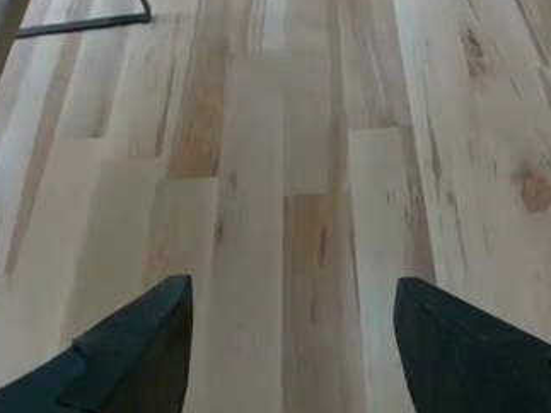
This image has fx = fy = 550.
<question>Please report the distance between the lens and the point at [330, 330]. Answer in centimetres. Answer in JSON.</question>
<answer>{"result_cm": 31.2}</answer>
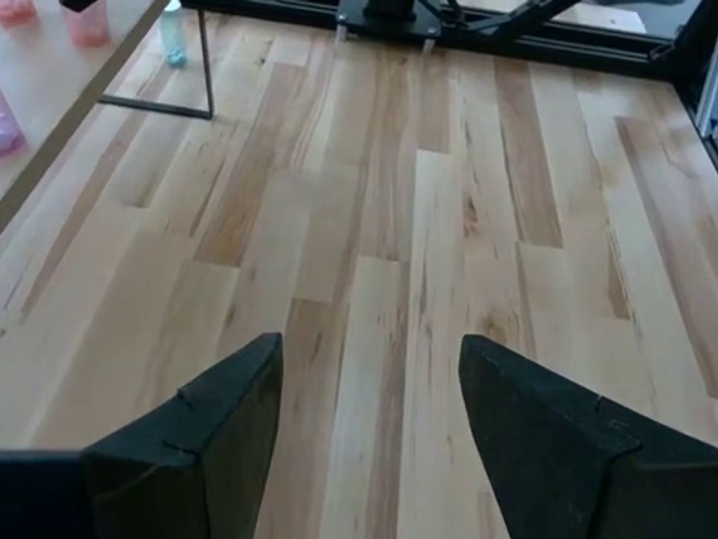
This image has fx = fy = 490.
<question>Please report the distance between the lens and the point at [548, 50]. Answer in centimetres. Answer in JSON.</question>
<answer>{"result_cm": 59.7}</answer>
